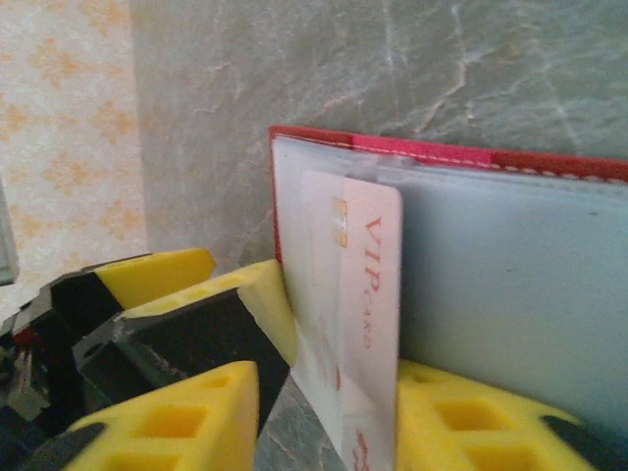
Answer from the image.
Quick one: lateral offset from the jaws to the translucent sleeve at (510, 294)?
35mm to the right
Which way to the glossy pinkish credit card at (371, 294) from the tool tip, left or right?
right
